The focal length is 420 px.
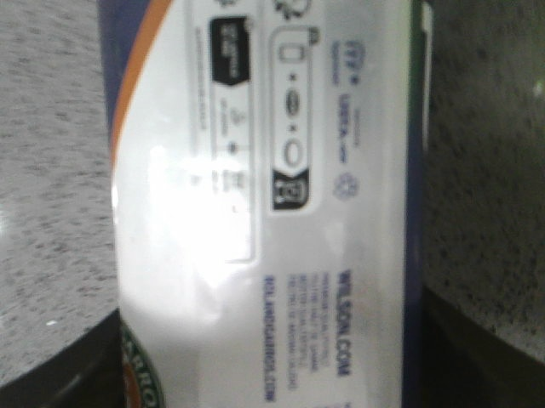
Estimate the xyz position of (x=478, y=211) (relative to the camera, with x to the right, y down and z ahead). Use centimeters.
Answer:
(7.7, 0.6, 15.6)

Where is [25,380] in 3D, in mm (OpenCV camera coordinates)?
(-39, 30, 68)

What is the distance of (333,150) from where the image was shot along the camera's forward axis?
0.070 m

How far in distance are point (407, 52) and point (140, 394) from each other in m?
0.071

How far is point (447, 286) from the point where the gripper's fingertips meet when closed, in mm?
79

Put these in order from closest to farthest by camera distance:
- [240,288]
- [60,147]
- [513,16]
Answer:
[240,288]
[513,16]
[60,147]

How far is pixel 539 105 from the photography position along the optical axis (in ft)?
0.485

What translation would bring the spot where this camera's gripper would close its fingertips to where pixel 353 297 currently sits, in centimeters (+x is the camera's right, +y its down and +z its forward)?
(1.1, -1.4, -4.5)

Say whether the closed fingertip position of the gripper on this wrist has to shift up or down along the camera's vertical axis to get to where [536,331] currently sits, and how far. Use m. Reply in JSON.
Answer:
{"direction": "down", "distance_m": 0.020}

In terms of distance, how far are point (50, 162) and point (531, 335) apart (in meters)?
0.207

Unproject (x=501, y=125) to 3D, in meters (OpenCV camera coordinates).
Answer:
(0.083, -0.025, 0.151)

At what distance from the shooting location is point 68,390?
0.065m

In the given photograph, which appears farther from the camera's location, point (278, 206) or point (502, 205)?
point (502, 205)

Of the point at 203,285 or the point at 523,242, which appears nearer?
the point at 203,285

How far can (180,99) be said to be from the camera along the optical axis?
0.220 feet

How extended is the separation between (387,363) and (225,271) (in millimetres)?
31

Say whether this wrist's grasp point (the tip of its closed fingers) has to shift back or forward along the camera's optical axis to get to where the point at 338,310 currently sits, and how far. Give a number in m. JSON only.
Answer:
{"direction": "back", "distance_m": 0.046}

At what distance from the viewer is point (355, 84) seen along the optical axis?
69 millimetres

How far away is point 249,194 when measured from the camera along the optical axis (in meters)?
0.068

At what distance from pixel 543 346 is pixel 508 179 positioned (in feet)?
0.213

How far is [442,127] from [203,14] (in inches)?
4.56

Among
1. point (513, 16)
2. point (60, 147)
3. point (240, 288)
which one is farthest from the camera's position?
point (60, 147)

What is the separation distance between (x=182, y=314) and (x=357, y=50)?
5.1cm

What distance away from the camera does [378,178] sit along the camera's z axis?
73 millimetres

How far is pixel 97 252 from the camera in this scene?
187mm

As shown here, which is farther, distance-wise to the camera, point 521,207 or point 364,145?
point 521,207

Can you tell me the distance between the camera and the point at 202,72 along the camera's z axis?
0.217ft
